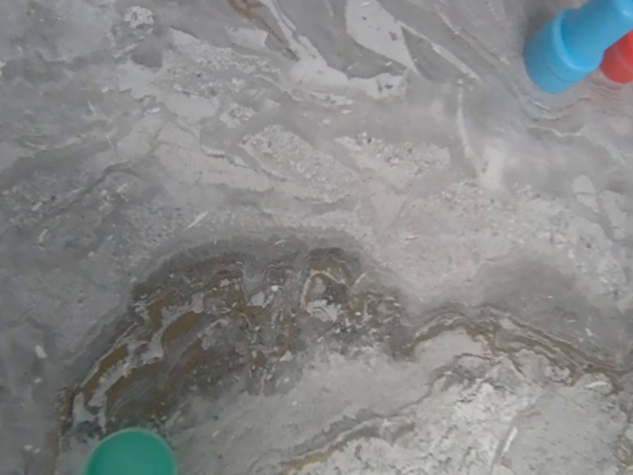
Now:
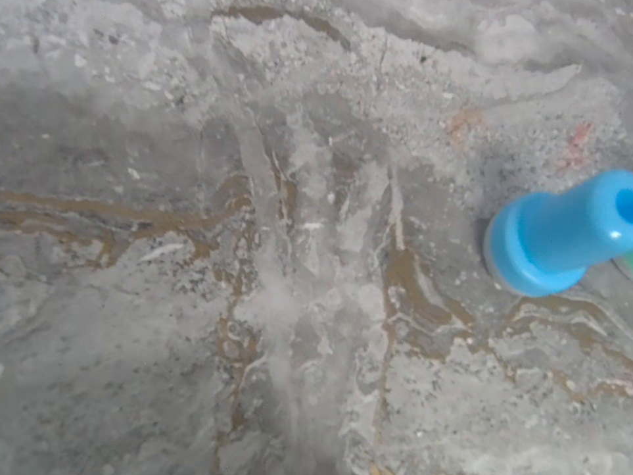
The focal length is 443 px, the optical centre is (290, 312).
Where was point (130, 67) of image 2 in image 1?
[594, 265]
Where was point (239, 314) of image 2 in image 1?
[628, 434]
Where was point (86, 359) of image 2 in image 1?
[554, 438]
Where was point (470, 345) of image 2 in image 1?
out of view
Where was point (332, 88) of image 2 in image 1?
out of view
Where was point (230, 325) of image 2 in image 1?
[623, 440]
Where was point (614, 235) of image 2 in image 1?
out of view
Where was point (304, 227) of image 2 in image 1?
out of view
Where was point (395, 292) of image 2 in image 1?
out of view
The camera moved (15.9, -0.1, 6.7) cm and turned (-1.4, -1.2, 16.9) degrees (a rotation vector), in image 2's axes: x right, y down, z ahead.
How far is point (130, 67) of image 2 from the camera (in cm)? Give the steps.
Same point in image 1: (594, 265)
Lens distortion: small, but non-square pixels can throw off triangulation
Estimated depth: about 11.2 cm
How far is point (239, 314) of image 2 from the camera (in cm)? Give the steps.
Same point in image 1: (628, 434)
Lens distortion: small
With the camera's turn undone = (628, 434) rotated by (1.4, 1.2, -16.9) degrees = (661, 319)
Shift in x = 661 - 239 = 422 px
Pixels from centre = 661 - 290 = 371 px
Depth = (focal length * move right - pixels from centre * move ahead) / shift = (443 * 15.9 - 371 * 6.7) / 422 = (7043.7 - 2485.7) / 422 = 4558 / 422 = 10.8 cm
